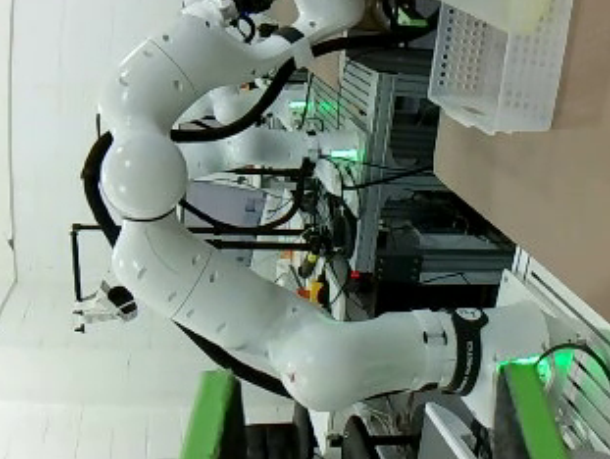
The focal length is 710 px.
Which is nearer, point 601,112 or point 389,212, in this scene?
point 601,112

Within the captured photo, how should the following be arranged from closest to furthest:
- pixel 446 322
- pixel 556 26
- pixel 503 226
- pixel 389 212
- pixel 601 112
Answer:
pixel 601 112 → pixel 556 26 → pixel 503 226 → pixel 446 322 → pixel 389 212

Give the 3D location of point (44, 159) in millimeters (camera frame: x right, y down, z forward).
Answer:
(-1912, -502, 4972)

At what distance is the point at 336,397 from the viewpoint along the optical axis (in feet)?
2.874

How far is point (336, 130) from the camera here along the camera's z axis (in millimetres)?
2274

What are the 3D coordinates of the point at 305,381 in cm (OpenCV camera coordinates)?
(-0.1, 18.8, 87.1)

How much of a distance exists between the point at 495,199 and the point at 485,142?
3.30 inches

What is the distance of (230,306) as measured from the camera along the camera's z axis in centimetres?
89.8

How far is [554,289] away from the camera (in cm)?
96.5

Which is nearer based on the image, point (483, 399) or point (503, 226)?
point (503, 226)

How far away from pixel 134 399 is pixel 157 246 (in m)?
3.466

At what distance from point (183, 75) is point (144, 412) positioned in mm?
3418

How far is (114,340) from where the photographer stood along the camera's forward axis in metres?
4.682

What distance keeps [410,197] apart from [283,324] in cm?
155.0

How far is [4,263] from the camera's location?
5139mm

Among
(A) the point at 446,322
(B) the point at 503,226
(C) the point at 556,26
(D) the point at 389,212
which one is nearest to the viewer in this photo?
(C) the point at 556,26

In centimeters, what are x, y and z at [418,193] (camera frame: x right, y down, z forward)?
(38.8, -12.4, 241.2)

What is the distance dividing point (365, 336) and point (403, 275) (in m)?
1.323

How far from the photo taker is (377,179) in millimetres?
2028

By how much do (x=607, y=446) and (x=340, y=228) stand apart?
1.446 m

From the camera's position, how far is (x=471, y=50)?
0.892 m

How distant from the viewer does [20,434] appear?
361.6cm
